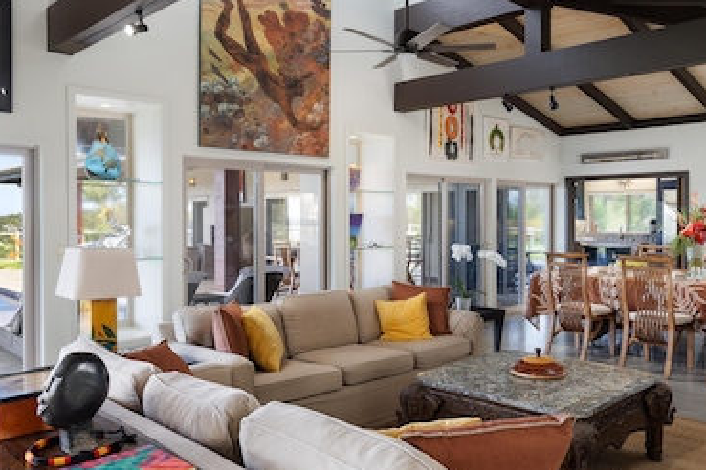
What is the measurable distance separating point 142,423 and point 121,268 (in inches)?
58.3

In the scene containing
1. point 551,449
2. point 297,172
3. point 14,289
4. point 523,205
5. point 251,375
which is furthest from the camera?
point 523,205

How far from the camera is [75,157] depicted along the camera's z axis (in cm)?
491

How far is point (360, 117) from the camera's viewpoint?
6.98 m

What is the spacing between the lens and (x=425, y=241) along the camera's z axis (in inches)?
320

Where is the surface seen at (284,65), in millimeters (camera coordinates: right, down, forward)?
(-673, -1673, 6172)

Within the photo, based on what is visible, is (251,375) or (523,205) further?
(523,205)

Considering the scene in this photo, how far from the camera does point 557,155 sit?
9.78 meters

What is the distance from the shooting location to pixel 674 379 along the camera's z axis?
5.35 m

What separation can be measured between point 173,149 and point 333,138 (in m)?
1.84

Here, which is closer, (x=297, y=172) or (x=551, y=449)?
(x=551, y=449)

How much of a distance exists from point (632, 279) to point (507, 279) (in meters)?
3.42

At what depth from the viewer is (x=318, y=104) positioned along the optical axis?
6.49m

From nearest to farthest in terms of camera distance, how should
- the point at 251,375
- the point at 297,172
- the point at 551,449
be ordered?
1. the point at 551,449
2. the point at 251,375
3. the point at 297,172

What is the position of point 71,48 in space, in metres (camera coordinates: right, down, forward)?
(-2.05, -1.37, 4.64)

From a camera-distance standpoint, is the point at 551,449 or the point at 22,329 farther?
the point at 22,329

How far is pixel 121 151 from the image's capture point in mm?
5431

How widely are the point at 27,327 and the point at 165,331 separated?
1.21m

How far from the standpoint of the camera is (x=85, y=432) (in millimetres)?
1839

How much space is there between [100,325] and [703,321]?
4920 millimetres

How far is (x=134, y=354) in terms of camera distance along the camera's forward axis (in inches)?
118

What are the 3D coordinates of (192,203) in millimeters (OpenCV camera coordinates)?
(-1442, -289, 5707)

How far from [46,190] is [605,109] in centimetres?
725
